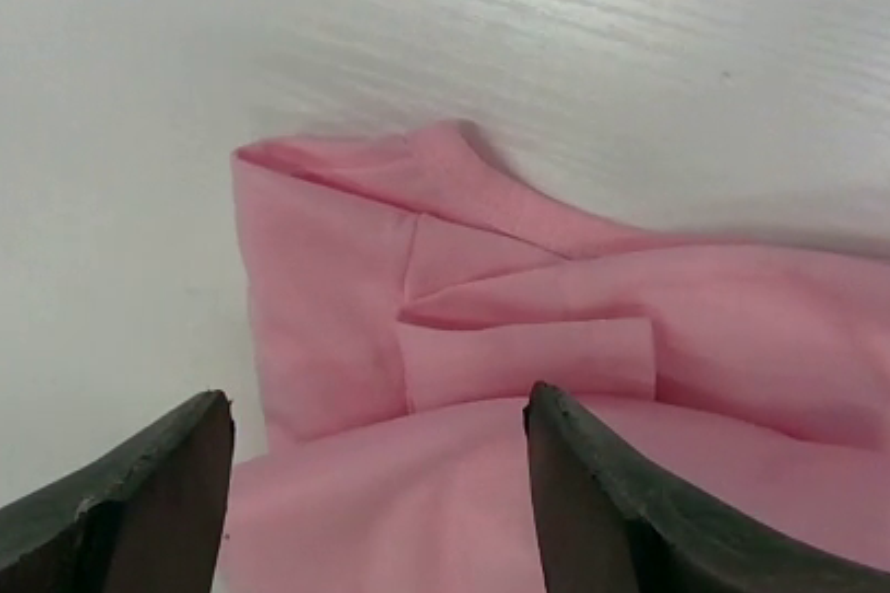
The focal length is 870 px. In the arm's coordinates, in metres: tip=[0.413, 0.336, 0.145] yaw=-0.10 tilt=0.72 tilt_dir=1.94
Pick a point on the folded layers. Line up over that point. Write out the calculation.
Folded layers: pixel (689, 353)
Spot straight below the gripper: (516, 287)
Error right in the picture ≈ 0.045 m
Error up in the picture ≈ -0.014 m
Picture right, in the arm's axes = (cos(yaw), sin(yaw)) = (cos(-0.10), sin(-0.10)) = (0.995, -0.100)
Picture up, in the arm's axes = (-sin(yaw), cos(yaw)) = (0.100, 0.995)
Move = error right × picture right + error up × picture up = 0.045 × (0.995, -0.100) + (-0.014) × (0.100, 0.995) = (0.043, -0.018) m
Target = tip + move = (0.413, 0.336) + (0.043, -0.018) = (0.456, 0.318) m
Length of the move = √(0.043² + (-0.018)²) = 0.047 m
Already lined up (within 0.02 m)? 0.047 ≥ 0.02, so no
